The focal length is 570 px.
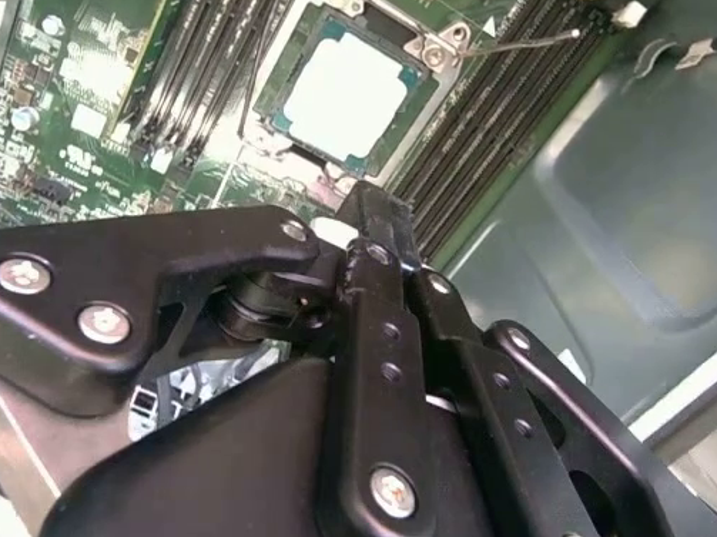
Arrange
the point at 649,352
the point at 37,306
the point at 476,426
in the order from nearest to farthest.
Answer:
1. the point at 37,306
2. the point at 476,426
3. the point at 649,352

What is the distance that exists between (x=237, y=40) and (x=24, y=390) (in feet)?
0.66

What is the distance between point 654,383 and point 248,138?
0.604 ft

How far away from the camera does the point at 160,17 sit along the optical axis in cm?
19.8

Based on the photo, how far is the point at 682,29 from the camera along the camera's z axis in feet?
0.71

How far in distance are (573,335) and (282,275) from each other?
0.13m

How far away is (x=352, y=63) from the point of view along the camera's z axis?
0.769ft

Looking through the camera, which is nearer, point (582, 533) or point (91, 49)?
point (582, 533)

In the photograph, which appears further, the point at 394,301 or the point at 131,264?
the point at 394,301

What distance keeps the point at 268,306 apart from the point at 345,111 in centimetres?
15.5

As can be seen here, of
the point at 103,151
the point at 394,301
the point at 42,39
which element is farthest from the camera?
the point at 103,151

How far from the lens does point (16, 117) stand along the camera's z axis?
24.3 centimetres

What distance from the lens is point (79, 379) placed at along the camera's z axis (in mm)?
63

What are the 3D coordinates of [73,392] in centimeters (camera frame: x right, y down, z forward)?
(-3.3, 1.4, 6.4)

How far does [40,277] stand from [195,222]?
0.03m

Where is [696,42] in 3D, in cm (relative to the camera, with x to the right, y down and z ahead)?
(12.3, -8.3, 20.7)

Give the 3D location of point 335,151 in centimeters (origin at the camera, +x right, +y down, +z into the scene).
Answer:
(-1.1, -5.3, 25.5)

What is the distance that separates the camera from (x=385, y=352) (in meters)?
0.09

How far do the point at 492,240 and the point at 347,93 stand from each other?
0.10 m

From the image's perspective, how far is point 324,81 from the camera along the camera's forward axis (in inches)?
9.34

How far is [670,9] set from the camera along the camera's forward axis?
227 millimetres

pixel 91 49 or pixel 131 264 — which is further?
pixel 91 49

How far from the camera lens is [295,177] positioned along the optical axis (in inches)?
10.57
